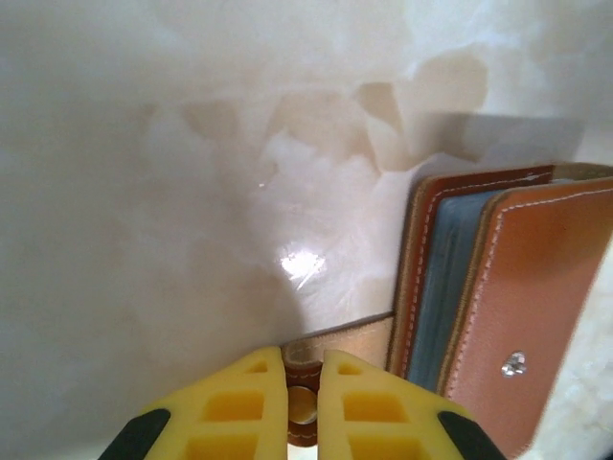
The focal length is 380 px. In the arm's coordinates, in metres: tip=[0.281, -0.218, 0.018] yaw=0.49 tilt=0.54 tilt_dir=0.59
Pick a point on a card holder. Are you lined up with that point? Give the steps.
Card holder: at (503, 246)
Going straight down, the gripper lands at: (293, 358)
Gap right in the image ≈ 0.043 m
Gap up in the image ≈ 0.030 m
Image right, in the arm's axes = (cos(yaw), sin(yaw)) = (cos(0.49), sin(0.49)) = (0.882, 0.471)
Image up, in the arm's axes = (-sin(yaw), cos(yaw)) = (-0.471, 0.882)
Move = gap right * image right + gap up * image up = 0.043 * (0.882, 0.471) + 0.030 * (-0.471, 0.882) = (0.024, 0.047) m
New position = tip + move = (0.281, -0.218) + (0.024, 0.047) = (0.305, -0.171) m
Distance to move = sqrt(0.024^2 + 0.047^2) = 0.053 m
Lined up (within 0.02 m)? 0.053 >= 0.02, so no
